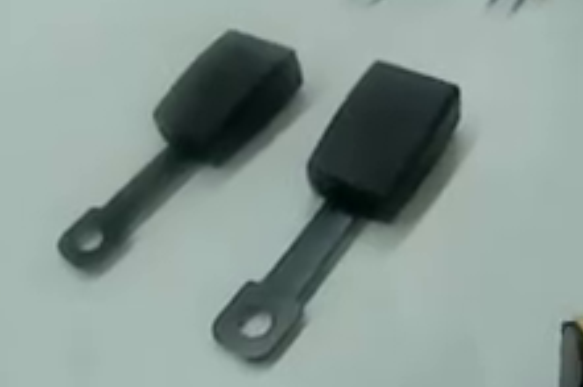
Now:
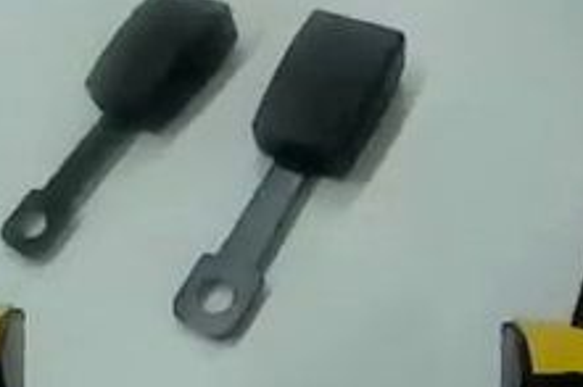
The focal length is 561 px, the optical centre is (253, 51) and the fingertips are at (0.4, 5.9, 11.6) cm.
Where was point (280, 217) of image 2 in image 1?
[326, 253]
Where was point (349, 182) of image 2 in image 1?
[396, 226]
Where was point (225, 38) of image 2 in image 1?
[290, 82]
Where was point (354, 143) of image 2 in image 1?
[405, 189]
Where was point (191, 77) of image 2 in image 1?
[254, 117]
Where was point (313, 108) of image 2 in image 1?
[367, 153]
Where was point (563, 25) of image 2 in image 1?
out of view
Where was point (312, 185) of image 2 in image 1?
[360, 227]
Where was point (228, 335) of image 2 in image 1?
[263, 359]
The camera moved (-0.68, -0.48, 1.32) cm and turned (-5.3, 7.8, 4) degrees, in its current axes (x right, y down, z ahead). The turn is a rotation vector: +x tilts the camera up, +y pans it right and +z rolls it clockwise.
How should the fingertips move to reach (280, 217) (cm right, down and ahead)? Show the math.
Same point in image 1: (326, 253)
Lens distortion: too large to triangulate
Depth: about 23.0 cm
Right of the camera: about 1.2 cm
Down from the camera: about 7.0 cm
Offset = (right, down, depth) - fingertips = (1.2, 7.0, 23.0) - (0.4, 5.9, 11.6) = (0.8, 1.1, 11.4) cm
Between the fingers? no
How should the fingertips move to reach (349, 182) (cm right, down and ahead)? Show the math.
Same point in image 1: (396, 226)
Lens distortion: too large to triangulate
Depth: about 24.4 cm
Right of the camera: about 4.3 cm
Down from the camera: about 5.9 cm
Offset = (right, down, depth) - fingertips = (4.3, 5.9, 24.4) - (0.4, 5.9, 11.6) = (3.9, 0.0, 12.8) cm
Between the fingers? no
